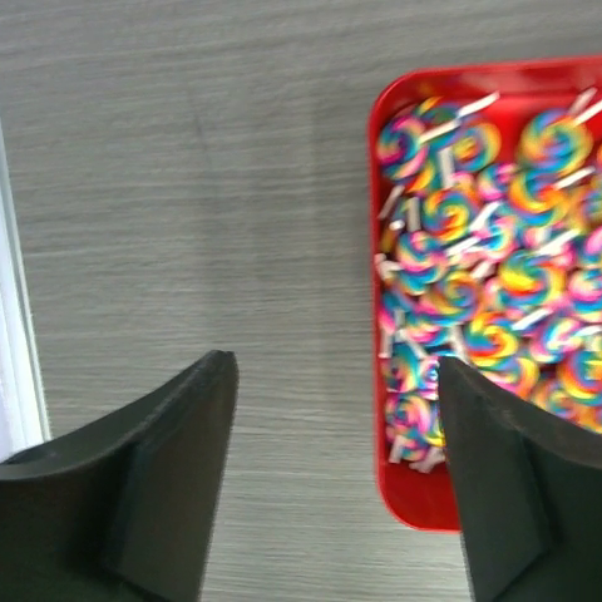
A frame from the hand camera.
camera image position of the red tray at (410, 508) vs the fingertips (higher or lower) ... lower
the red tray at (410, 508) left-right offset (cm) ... right: 3.2
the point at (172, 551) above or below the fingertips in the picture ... below
